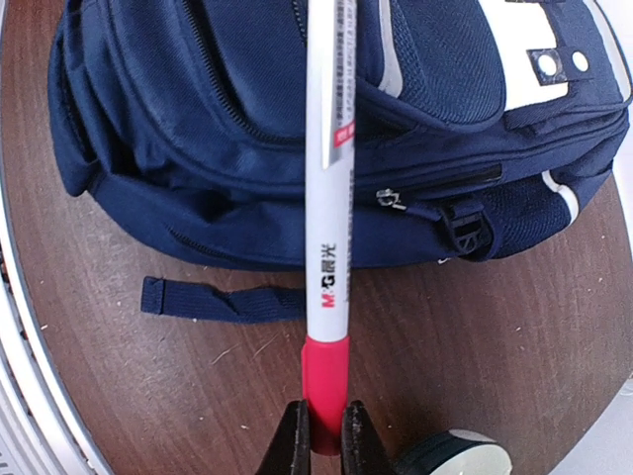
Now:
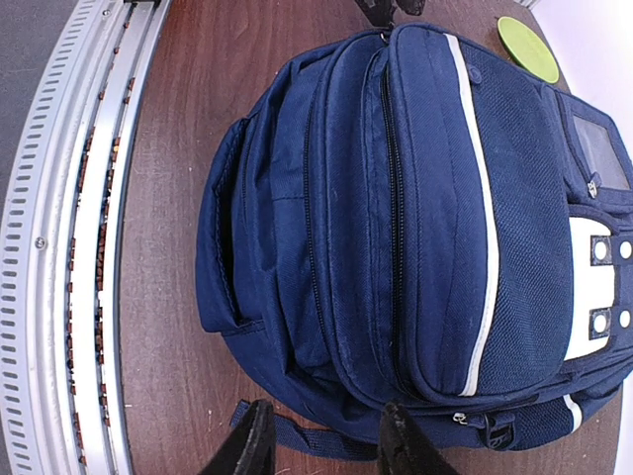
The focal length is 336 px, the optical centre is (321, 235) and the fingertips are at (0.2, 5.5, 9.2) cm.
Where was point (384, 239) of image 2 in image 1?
out of view
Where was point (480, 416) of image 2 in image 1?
[427, 203]
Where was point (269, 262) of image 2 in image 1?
[78, 62]
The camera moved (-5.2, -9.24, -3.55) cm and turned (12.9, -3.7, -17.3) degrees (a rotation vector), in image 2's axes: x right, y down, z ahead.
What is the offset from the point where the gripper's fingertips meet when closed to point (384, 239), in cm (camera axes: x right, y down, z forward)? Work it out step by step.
In image 1: out of view, so can't triangulate
Depth: about 15.8 cm
Right of the camera = (x - centre x) * depth / focal length = (384 - 321) * 15.8 / 336 = 3.0 cm
Down from the camera = (y - centre y) * depth / focal length = (239 - 235) * 15.8 / 336 = 0.2 cm
From the fingertips = (right, down, depth) - fingertips = (3.0, 0.2, 15.8) - (0.2, 5.5, 9.2) = (2.8, -5.3, 6.6) cm
Between the fingers? no
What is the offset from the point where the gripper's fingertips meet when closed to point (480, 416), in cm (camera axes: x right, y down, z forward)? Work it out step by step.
In image 1: (427, 203)
Lens distortion: too large to triangulate
Depth: about 20.3 cm
Right of the camera: about 11.7 cm
Down from the camera: about 13.3 cm
From the fingertips = (right, down, depth) - fingertips = (11.7, 13.3, 20.3) - (0.2, 5.5, 9.2) = (11.5, 7.8, 11.1) cm
Between the fingers? no
